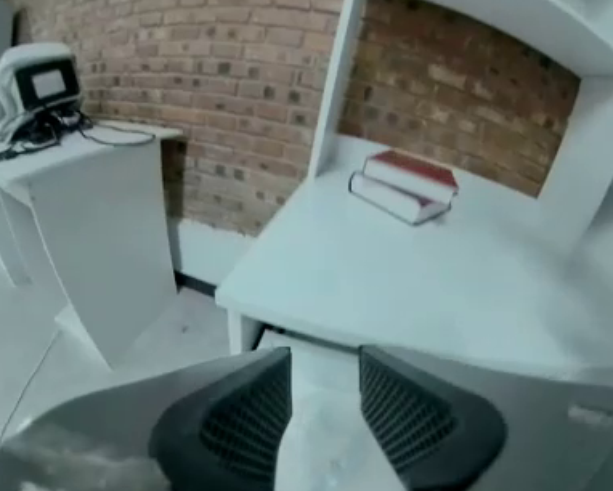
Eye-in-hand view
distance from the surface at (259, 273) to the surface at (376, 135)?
62.2 centimetres

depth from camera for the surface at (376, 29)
51.0 centimetres

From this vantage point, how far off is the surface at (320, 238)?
31.0 centimetres

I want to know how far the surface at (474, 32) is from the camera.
44.3 centimetres

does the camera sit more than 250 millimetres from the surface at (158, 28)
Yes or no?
Yes

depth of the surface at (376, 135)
67.2 centimetres

